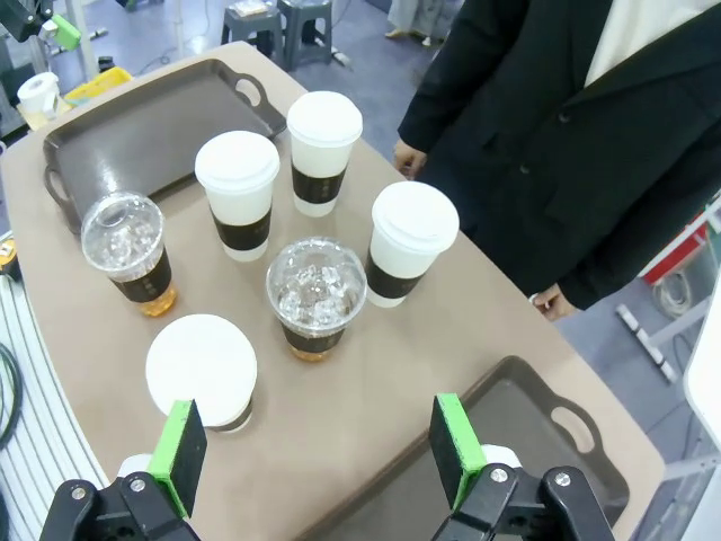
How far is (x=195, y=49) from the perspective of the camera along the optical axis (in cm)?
221.1

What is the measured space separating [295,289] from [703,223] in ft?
7.304

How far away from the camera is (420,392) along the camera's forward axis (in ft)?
1.578

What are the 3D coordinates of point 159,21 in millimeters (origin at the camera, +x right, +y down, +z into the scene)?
(-1525, -1955, 2380)

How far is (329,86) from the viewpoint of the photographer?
217.8 cm

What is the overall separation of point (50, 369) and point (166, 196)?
1.175ft

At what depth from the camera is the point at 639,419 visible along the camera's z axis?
5.001 ft

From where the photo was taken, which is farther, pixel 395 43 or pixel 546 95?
pixel 395 43

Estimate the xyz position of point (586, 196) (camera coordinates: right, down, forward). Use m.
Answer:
(0.322, -0.120, 0.515)

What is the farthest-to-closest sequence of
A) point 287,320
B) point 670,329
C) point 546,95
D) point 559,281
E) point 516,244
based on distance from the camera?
point 670,329
point 559,281
point 516,244
point 546,95
point 287,320

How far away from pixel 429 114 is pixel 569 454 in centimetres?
59.3

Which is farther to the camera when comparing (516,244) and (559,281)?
(559,281)

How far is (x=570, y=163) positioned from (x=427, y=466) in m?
0.436

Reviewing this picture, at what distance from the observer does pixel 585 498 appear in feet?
0.236

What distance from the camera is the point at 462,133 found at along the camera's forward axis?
624mm

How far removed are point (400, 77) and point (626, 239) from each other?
2157mm

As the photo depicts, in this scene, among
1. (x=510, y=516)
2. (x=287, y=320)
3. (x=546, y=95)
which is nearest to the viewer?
(x=510, y=516)

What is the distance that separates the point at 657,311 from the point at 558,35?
2.102 m

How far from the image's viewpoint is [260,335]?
0.484m

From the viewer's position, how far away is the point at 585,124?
1.482ft

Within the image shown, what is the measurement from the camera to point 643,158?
1.399 ft

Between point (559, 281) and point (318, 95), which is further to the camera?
point (559, 281)

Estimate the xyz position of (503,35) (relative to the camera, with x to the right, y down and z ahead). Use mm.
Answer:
(212, -365, 508)
